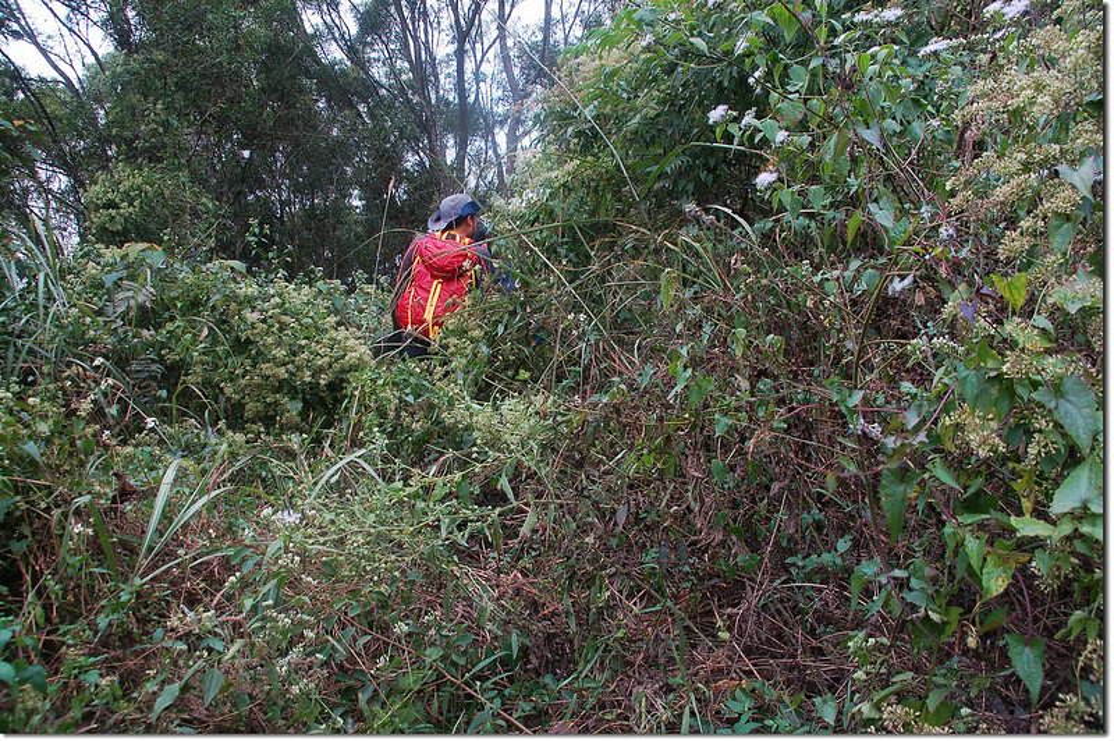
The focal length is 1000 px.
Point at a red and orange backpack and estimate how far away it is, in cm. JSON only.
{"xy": [436, 282], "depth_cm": 420.7}
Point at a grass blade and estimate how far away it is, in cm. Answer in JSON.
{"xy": [159, 507], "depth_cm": 239.7}
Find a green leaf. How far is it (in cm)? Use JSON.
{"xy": [1074, 410], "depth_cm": 164.8}
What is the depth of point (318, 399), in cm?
358.5
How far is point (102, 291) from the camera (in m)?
3.543
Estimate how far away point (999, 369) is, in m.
1.706
